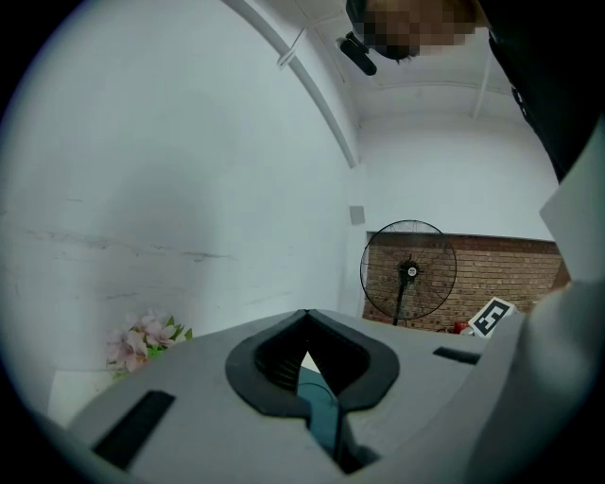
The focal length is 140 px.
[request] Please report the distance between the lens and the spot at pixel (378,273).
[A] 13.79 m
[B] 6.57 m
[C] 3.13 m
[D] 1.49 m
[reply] D
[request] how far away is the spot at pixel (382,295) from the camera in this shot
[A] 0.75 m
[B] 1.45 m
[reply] B
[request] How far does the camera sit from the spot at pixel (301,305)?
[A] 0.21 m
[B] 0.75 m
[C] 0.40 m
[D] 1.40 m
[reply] B
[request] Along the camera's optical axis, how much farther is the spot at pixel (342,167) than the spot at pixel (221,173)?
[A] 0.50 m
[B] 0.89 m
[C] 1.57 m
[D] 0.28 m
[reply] B
